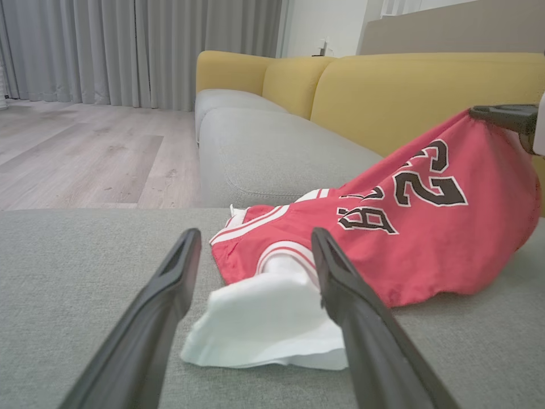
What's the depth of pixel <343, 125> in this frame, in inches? 50.0 inches
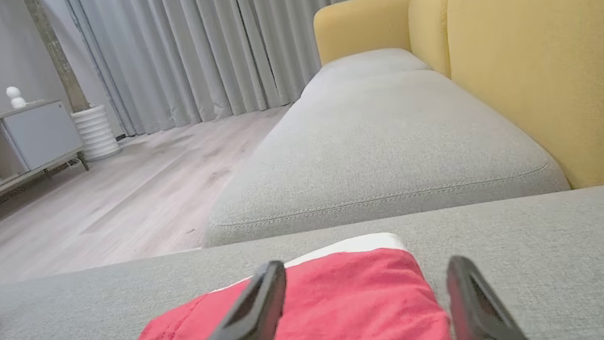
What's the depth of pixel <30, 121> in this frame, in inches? 104.8 inches
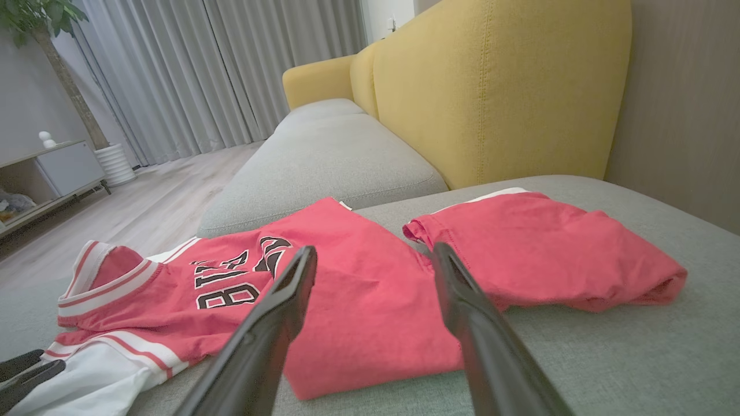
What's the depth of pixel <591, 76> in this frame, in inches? 18.8 inches
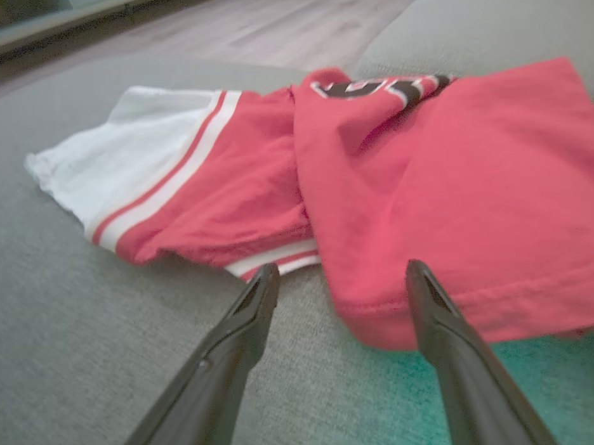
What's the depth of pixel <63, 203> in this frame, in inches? 8.3 inches
